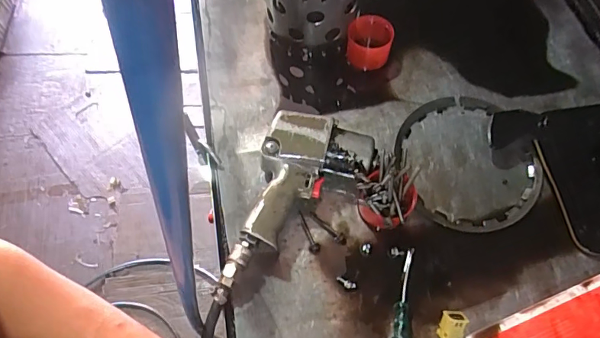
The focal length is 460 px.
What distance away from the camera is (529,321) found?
52.3cm

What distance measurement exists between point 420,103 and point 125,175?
1177 mm

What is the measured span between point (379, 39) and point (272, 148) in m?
0.28

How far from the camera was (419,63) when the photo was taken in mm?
713

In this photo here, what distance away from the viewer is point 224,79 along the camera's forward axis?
666 mm

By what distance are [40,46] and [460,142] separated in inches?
74.06

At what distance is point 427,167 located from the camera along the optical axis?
634 millimetres

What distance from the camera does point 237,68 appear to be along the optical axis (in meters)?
0.68

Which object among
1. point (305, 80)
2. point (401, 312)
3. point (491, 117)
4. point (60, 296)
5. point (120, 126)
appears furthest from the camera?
point (120, 126)

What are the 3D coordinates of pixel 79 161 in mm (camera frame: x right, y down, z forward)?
(-790, -27, 1625)

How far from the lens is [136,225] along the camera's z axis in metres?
1.45

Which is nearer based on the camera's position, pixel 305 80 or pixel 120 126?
pixel 305 80

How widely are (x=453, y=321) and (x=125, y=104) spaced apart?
5.020ft

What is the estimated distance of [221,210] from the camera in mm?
574

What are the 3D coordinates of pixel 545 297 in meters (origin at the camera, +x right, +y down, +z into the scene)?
(0.297, 0.155, 0.553)

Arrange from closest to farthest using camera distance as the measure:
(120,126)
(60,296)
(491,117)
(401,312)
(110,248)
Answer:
(60,296)
(401,312)
(491,117)
(110,248)
(120,126)

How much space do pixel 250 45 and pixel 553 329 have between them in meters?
0.56

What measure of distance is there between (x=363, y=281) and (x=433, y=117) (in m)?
0.26

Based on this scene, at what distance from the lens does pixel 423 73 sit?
0.70 meters

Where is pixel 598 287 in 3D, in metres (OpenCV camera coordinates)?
(0.355, 0.141, 0.545)

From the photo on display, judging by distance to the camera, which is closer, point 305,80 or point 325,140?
point 325,140

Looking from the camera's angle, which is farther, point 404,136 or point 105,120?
point 105,120

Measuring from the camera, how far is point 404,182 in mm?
571
